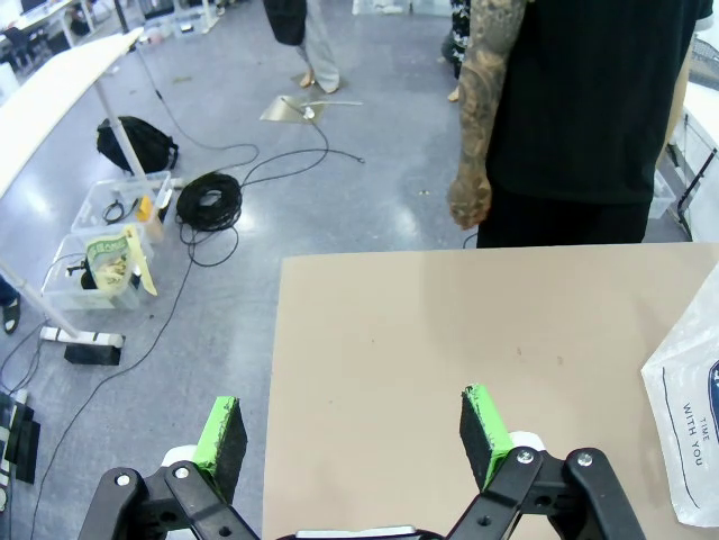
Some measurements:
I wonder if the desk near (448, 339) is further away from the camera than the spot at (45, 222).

Nope.

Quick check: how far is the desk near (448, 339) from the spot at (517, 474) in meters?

0.44 meters.

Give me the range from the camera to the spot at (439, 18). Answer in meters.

3.48 meters.

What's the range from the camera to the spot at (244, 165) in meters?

2.23 meters.

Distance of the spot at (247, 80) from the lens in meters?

2.90 meters.

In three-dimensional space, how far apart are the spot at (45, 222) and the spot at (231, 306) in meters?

1.76 meters.

